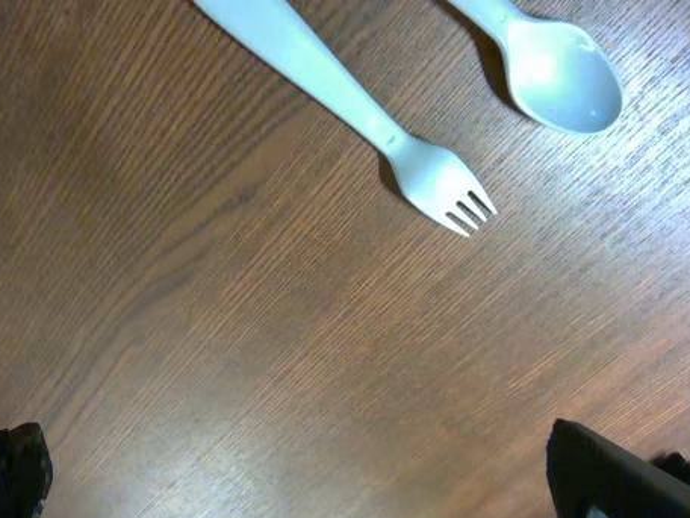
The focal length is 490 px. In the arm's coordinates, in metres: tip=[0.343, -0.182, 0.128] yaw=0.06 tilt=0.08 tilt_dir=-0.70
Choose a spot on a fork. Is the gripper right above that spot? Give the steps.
Fork: at (265, 24)
Where the gripper would land: (270, 206)
Error right in the picture ~ -0.001 m
Error up in the picture ~ 0.072 m
Picture right, in the arm's axes = (cos(yaw), sin(yaw)) = (cos(0.06), sin(0.06)) = (0.998, 0.060)
Picture up, in the arm's axes = (-sin(yaw), cos(yaw)) = (-0.060, 0.998)
Move = error right * picture right + error up * picture up = -0.001 * (0.998, 0.060) + 0.072 * (-0.060, 0.998) = (-0.005, 0.072) m
Goal = tip + move = (0.343, -0.182) + (-0.005, 0.072) = (0.338, -0.110) m
Length of the move = sqrt((-0.005)**2 + 0.072**2) = 0.072 m
Lined up (within 0.02 m)? 0.072 >= 0.02, so no
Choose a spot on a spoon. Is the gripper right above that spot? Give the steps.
Spoon: at (560, 74)
Where the gripper would land: (270, 206)
Error right in the picture ~ 0.112 m
Error up in the picture ~ 0.055 m
Picture right, in the arm's axes = (cos(yaw), sin(yaw)) = (cos(0.06), sin(0.06)) = (0.998, 0.060)
Picture up, in the arm's axes = (-sin(yaw), cos(yaw)) = (-0.060, 0.998)
Move = error right * picture right + error up * picture up = 0.112 * (0.998, 0.060) + 0.055 * (-0.060, 0.998) = (0.108, 0.062) m
Goal = tip + move = (0.343, -0.182) + (0.108, 0.062) = (0.451, -0.120) m
Length of the move = sqrt(0.108**2 + 0.062**2) = 0.125 m
Lined up (within 0.02 m)? 0.125 >= 0.02, so no
